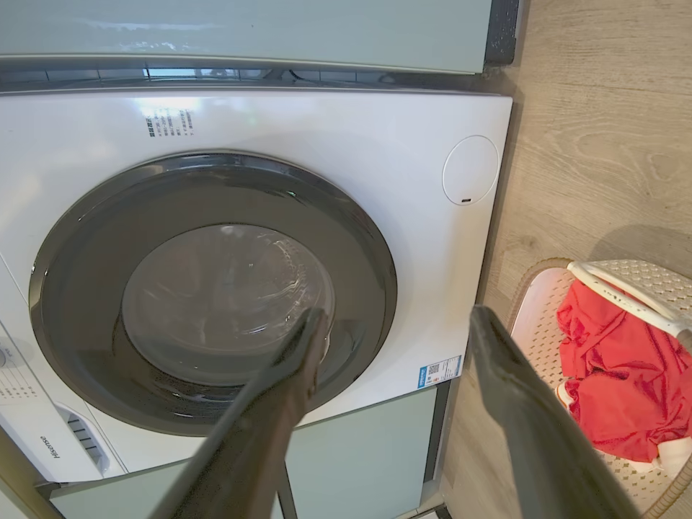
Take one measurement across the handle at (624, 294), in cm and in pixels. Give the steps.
True span ≈ 11.0 cm
Edges: (569, 263), (684, 328)
Apparent span = sqrt((684 - 569)^2 + (328 - 263)^2) = 132 px
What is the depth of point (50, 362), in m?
0.46
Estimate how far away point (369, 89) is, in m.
0.50
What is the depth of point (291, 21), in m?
0.43
